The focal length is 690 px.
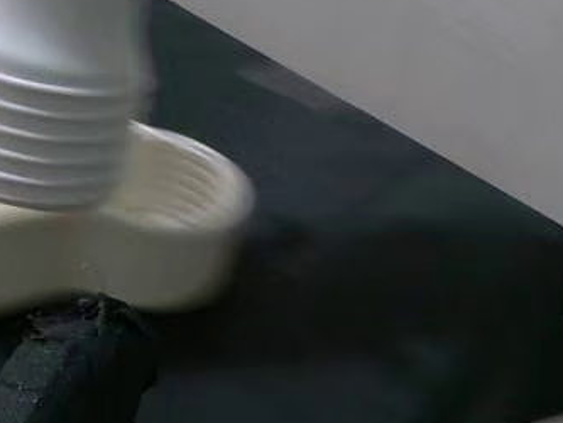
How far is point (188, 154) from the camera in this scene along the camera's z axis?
0.810 feet

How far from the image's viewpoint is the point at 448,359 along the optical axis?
0.262 meters

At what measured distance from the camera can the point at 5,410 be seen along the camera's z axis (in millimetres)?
70

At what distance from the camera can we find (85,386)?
7.8 centimetres
